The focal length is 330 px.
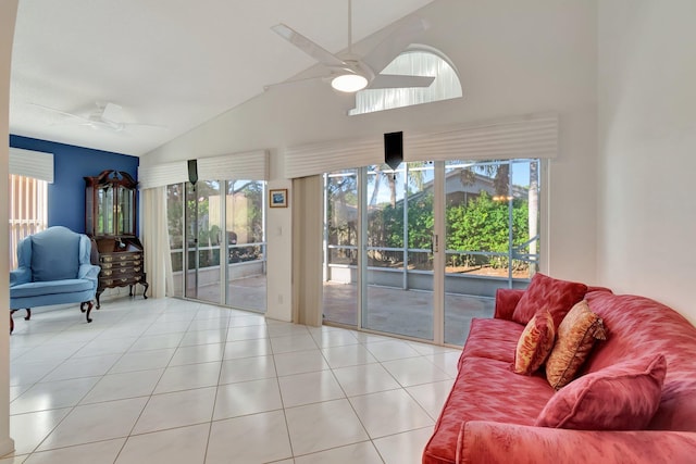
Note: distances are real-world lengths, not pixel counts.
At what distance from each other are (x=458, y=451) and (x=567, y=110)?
290cm

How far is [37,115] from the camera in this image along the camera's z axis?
3.95 metres

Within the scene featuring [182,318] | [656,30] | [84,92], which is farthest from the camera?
[182,318]

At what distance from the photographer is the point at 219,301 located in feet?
17.1

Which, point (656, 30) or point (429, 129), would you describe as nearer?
point (656, 30)

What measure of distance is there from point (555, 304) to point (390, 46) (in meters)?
2.00

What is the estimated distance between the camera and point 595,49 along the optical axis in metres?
2.66

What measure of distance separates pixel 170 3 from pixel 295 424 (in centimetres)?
329

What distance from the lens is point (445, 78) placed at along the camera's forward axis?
3.38 meters

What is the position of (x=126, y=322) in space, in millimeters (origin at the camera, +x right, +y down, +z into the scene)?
(-2856, 1165, 4230)

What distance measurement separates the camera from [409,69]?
3.64 m

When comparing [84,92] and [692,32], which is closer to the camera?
[692,32]

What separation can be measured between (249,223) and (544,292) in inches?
158

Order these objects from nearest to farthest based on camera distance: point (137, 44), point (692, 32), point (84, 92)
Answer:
point (692, 32) < point (137, 44) < point (84, 92)

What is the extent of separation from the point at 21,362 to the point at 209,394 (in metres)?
2.02

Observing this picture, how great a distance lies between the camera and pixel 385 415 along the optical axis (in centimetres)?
215

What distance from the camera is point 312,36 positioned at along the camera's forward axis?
3449 mm

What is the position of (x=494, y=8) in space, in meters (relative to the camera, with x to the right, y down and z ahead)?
(1.35, -2.07, 3.03)

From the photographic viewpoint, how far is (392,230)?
12.6 ft

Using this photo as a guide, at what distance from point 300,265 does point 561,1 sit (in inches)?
145

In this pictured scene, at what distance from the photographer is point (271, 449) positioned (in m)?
1.82

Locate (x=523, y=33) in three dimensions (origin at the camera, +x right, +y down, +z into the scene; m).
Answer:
(1.56, -1.77, 2.91)

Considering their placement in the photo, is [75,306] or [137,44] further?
[75,306]
